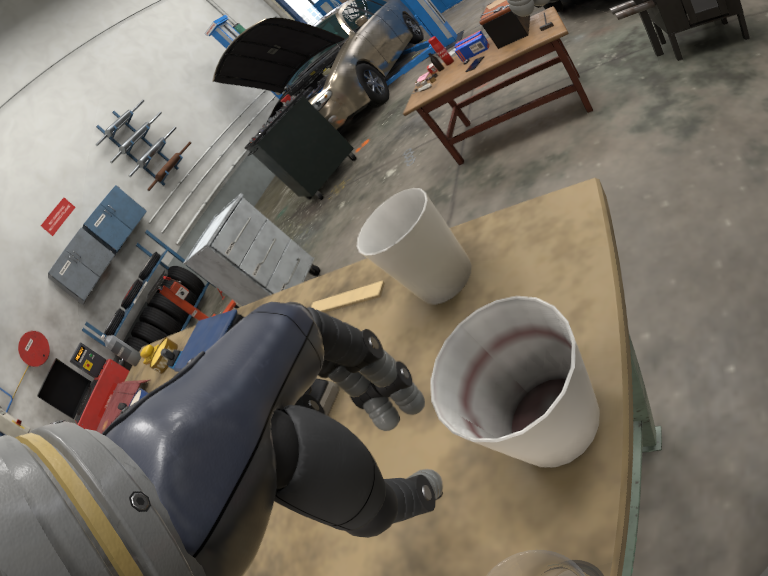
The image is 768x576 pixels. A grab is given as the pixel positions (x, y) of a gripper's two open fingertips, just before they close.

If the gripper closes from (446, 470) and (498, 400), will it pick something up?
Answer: Yes

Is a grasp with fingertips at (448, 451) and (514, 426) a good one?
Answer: No

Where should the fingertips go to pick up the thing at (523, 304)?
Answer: [[481, 495], [523, 407]]

